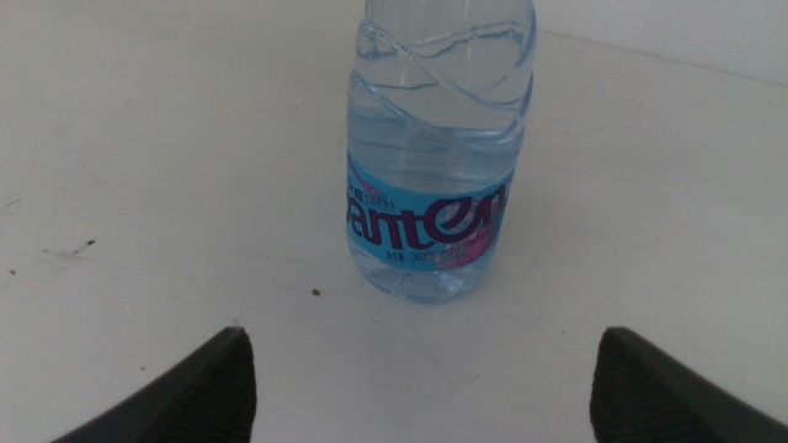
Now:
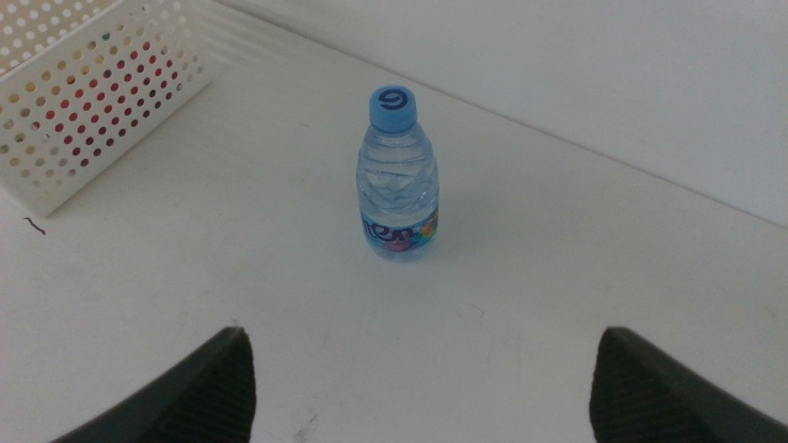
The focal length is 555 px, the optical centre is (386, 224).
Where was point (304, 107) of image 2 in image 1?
out of view
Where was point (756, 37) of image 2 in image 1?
out of view
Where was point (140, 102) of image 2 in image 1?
out of view
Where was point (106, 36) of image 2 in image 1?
out of view
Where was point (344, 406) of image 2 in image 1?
[69, 187]
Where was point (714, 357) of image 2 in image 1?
[576, 142]
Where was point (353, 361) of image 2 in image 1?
[99, 148]
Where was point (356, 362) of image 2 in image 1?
[102, 149]
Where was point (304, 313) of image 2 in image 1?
[36, 112]
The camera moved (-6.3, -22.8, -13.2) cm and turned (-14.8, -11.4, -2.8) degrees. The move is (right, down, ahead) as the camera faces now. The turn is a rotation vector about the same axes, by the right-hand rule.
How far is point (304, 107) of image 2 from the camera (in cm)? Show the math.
In image 1: out of view, so can't triangulate
Depth ≈ 59.7 cm
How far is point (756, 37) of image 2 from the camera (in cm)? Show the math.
In image 1: out of view, so can't triangulate
Depth ≈ 39.0 cm
